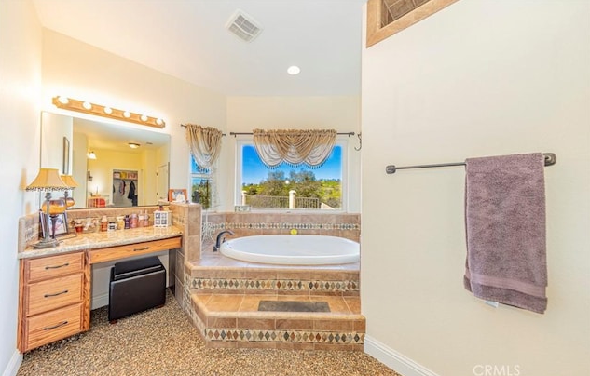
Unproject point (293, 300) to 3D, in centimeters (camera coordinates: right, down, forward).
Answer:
(-2, 97, 189)

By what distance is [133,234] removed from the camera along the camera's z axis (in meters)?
2.15

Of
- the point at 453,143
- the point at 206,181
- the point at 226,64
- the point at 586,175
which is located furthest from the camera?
the point at 206,181

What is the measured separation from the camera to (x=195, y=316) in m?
1.88

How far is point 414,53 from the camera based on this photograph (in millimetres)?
1466

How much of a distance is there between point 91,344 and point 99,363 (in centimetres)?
28

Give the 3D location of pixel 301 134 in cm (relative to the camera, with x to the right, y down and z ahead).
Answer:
(10, -80, 328)

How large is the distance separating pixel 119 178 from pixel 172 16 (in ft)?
5.80

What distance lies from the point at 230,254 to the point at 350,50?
260cm

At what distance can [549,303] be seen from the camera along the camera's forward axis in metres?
1.04

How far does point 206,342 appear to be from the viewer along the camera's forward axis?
169 cm

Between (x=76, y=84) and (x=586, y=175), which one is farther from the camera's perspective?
(x=76, y=84)

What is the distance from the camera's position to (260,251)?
3030mm

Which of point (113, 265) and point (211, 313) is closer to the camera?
point (211, 313)

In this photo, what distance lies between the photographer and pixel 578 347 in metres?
0.98

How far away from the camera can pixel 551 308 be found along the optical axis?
3.39 ft

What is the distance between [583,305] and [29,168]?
356 centimetres

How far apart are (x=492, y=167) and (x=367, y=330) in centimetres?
138

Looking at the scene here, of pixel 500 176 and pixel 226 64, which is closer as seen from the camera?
pixel 500 176

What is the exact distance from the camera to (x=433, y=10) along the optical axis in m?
1.39

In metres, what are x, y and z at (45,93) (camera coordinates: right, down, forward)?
(-2.32, -0.88, 2.03)

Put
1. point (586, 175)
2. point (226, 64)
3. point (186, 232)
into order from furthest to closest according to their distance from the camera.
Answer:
point (226, 64)
point (186, 232)
point (586, 175)

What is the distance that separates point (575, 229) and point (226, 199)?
3.36 metres
